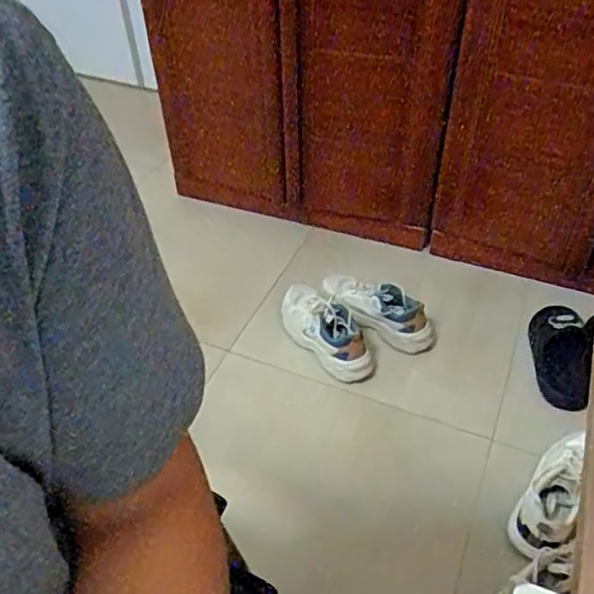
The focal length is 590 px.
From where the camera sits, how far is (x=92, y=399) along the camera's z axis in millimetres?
282

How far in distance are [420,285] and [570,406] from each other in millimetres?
456

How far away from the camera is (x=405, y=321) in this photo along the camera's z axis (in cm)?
130.3

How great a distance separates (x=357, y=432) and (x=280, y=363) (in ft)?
0.76

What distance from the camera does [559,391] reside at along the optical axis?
125.3 cm

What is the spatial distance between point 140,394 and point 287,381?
101.2 cm

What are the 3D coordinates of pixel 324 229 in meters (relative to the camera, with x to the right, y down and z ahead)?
(0.075, -0.185, 1.627)

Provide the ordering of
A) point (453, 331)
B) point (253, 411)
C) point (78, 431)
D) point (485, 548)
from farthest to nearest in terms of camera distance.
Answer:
point (453, 331) → point (253, 411) → point (485, 548) → point (78, 431)

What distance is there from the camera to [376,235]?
5.104 ft

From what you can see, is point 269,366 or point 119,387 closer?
point 119,387

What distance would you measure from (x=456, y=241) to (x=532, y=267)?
192 millimetres

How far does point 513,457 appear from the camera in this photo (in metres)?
1.16

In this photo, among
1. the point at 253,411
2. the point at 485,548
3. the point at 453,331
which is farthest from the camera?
the point at 453,331

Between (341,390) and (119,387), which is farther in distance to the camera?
(341,390)

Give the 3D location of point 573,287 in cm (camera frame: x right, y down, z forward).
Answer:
(68.5, -2.4, 147.2)

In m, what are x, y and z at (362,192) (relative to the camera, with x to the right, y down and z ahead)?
(0.148, -0.238, 1.349)

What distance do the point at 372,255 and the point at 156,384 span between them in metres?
1.30

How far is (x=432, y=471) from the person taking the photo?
3.848ft

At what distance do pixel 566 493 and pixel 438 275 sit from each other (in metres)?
0.64

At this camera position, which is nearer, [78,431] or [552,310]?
[78,431]

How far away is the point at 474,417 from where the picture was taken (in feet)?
4.03

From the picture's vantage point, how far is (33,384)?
25.1 cm

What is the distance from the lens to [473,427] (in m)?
1.21
